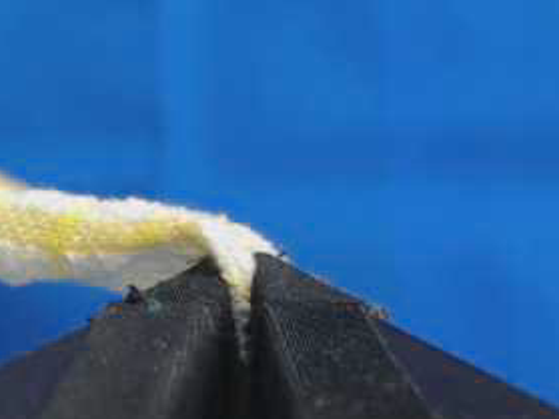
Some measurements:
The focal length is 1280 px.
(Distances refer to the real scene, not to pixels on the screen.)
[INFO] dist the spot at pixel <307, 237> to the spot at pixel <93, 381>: 253 mm.
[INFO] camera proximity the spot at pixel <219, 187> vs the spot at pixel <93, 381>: The spot at pixel <93, 381>.
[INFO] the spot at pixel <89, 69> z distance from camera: 366 mm.
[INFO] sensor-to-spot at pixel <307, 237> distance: 351 mm.
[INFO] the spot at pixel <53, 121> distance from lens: 358 mm.
